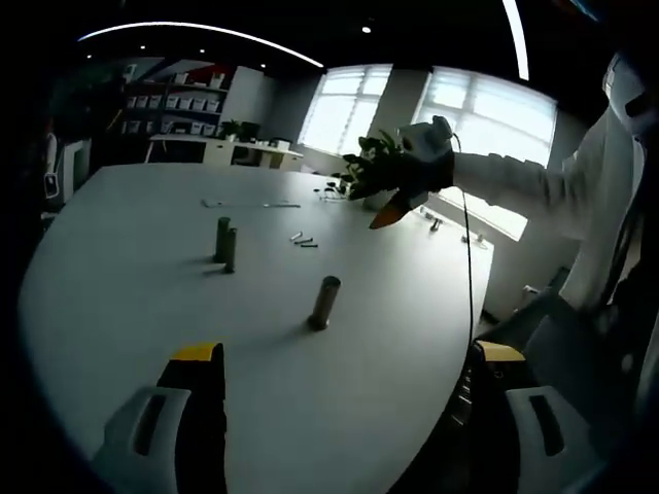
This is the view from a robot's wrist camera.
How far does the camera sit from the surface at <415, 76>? 2215 mm
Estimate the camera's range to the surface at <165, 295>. 188 mm
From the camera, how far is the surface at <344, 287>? 341 mm
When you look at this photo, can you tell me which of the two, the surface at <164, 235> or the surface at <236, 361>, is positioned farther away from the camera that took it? the surface at <164, 235>
